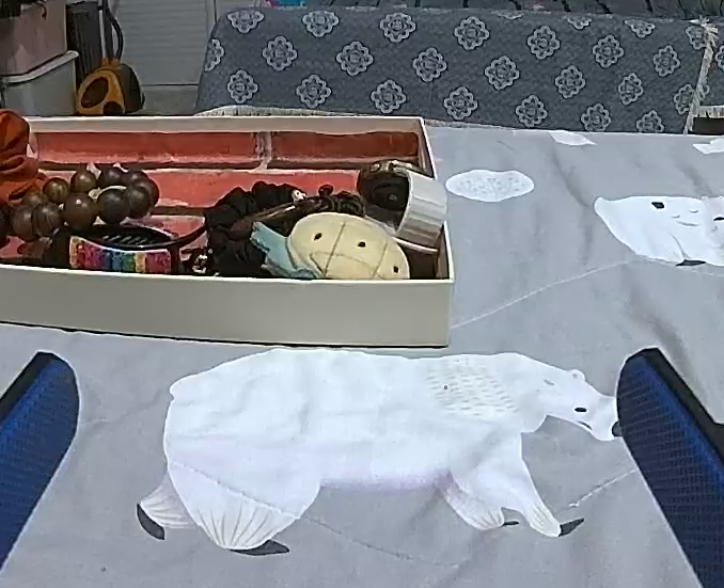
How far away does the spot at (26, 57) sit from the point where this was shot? Approx. 255.7 centimeters.
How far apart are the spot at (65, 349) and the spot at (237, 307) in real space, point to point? Approx. 8.6 centimeters.
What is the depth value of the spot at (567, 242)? Approx. 37.0 centimeters.
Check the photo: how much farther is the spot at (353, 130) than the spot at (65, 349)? Approx. 20.0 centimeters.
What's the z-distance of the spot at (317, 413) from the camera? Approx. 25.9 centimeters.
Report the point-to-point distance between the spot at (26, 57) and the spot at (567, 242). Approx. 290.8 centimeters.
